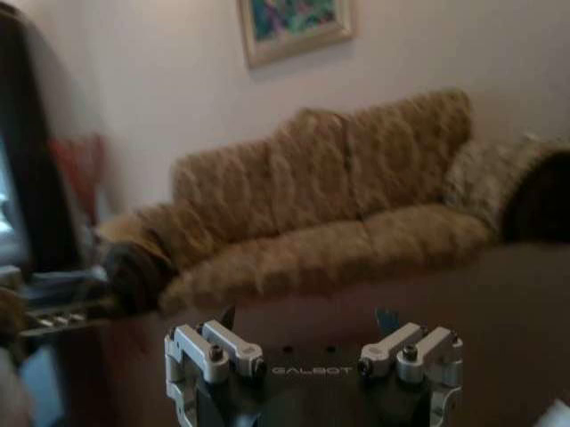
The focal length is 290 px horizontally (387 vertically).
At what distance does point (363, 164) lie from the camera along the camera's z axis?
1.818 metres

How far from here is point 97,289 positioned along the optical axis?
1655mm

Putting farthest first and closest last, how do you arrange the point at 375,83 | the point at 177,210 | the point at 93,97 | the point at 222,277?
the point at 93,97 > the point at 375,83 > the point at 177,210 > the point at 222,277

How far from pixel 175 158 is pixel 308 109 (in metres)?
1.106

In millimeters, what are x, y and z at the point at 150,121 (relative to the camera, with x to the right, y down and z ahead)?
(-1107, -585, 2328)

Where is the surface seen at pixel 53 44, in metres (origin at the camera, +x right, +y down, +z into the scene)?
(-1.910, -1.068, 2.357)

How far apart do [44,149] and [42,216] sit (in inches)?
17.14

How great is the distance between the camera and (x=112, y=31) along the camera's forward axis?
2.270m

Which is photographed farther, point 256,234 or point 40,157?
point 40,157

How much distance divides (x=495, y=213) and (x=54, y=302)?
2327mm

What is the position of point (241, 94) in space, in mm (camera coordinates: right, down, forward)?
(-346, -705, 2203)

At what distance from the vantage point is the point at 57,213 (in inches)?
95.30

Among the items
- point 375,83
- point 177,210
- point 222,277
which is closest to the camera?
point 222,277

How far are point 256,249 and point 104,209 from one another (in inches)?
63.68

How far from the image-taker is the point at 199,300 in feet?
4.654

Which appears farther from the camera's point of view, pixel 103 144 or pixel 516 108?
pixel 103 144

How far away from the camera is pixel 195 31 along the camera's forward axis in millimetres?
2178

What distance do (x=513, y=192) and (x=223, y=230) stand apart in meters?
1.566

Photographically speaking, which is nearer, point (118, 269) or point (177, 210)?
point (118, 269)

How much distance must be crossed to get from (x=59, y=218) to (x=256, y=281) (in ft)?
6.803

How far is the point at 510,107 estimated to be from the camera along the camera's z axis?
1.957 metres

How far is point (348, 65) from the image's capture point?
2075 mm

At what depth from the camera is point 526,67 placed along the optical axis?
1.909 meters
